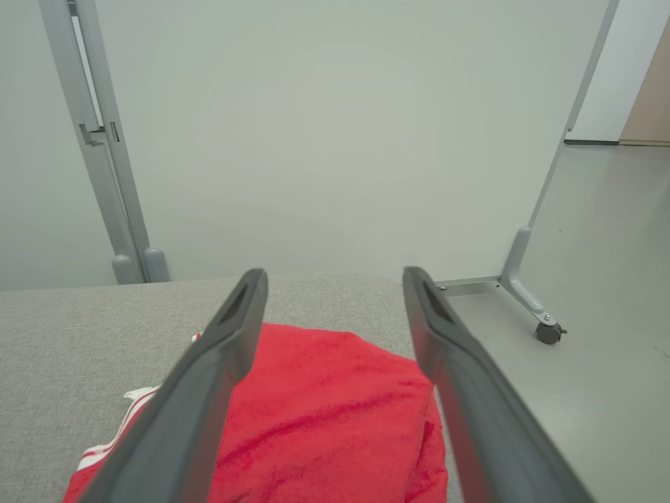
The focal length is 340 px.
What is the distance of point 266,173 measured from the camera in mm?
672

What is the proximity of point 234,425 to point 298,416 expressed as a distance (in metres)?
0.038

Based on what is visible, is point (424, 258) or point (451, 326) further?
point (424, 258)

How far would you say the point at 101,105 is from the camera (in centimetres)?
55.1

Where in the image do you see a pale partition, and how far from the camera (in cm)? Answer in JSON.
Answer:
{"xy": [309, 126], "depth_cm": 64.1}

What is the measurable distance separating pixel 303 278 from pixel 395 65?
430mm

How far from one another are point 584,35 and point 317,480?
85.0 cm

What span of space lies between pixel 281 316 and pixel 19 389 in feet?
0.768

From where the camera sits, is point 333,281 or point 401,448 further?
point 333,281

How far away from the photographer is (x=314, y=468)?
18.9cm

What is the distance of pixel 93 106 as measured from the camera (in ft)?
1.792

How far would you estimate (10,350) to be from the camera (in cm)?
30.3

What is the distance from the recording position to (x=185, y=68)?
1.811 ft

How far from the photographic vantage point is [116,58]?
52.4 cm

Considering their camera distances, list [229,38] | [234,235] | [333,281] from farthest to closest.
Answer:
[234,235]
[229,38]
[333,281]

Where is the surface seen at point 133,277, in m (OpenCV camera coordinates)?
(-0.420, 0.055, 0.704)

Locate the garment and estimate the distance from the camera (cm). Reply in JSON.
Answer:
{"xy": [323, 420], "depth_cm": 20.9}

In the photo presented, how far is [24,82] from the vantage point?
505 millimetres

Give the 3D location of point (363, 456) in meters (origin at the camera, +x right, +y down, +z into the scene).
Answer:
(0.016, 0.117, 0.196)
